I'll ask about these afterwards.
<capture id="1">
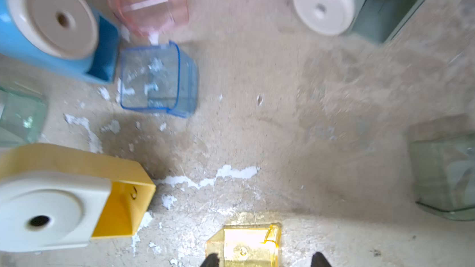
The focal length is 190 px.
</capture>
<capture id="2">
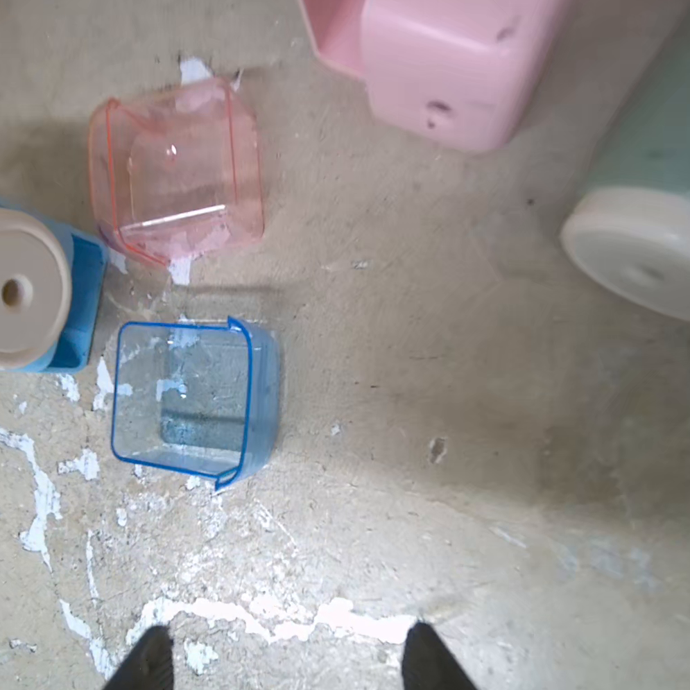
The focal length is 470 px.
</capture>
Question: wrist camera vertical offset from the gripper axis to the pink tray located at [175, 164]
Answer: Up: 0.077 m.

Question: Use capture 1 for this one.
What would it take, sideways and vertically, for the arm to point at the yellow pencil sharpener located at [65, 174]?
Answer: Left: 0.127 m; up: 0.023 m.

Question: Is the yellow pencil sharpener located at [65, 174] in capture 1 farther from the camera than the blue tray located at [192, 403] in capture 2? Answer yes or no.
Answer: No.

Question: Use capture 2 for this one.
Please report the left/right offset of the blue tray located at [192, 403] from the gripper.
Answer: Left: 0.040 m.

